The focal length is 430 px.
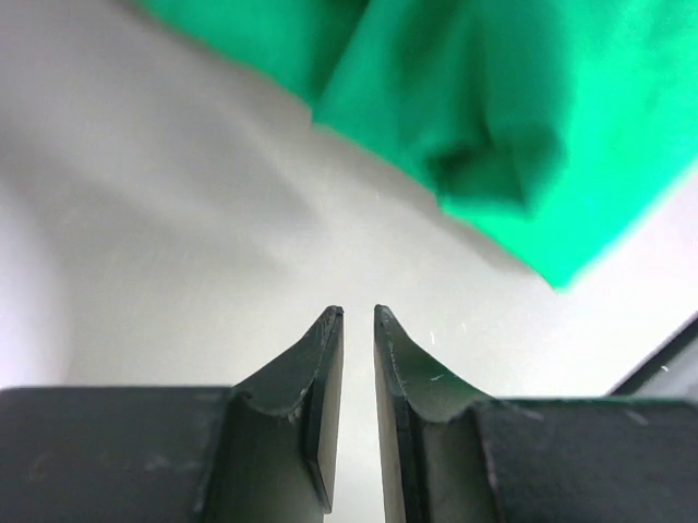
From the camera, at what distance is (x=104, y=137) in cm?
13.6

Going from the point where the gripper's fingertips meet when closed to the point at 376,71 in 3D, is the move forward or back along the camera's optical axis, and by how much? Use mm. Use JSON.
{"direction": "back", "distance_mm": 24}

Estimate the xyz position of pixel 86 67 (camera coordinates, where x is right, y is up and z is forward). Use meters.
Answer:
(-0.080, 0.058, 0.125)

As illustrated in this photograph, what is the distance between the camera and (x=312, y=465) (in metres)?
0.07

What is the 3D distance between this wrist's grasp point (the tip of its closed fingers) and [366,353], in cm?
8.8

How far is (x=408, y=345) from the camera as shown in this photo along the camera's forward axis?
105 millimetres

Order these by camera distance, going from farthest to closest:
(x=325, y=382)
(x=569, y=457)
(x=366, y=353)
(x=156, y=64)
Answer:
(x=366, y=353) > (x=156, y=64) > (x=325, y=382) > (x=569, y=457)

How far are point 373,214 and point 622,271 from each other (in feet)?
0.67

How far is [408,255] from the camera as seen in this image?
20.8cm

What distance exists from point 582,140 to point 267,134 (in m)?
0.13

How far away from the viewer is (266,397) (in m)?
0.07

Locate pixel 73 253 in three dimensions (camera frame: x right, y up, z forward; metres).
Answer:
(-0.099, 0.003, 0.149)

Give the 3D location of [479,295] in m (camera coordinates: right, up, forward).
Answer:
(0.071, -0.019, 0.243)

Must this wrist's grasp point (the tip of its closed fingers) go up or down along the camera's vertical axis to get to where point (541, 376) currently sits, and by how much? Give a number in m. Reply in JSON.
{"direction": "down", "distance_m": 0.066}

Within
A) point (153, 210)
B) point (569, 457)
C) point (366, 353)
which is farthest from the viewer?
point (366, 353)

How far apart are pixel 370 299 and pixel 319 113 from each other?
0.11 meters

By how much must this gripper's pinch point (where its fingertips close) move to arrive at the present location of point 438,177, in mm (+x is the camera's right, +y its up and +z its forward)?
(30, 51, 8)

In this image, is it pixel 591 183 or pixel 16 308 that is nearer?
pixel 16 308

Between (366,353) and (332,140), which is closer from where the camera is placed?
(332,140)

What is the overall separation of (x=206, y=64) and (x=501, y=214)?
12.0 centimetres

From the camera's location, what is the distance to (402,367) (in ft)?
0.30

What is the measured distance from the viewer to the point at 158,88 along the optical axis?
0.14 meters

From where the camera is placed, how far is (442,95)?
0.438 ft

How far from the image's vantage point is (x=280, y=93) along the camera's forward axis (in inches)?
5.89

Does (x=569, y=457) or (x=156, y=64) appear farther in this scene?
(x=156, y=64)

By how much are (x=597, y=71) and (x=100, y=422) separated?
0.624ft

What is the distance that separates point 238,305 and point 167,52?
0.10 meters
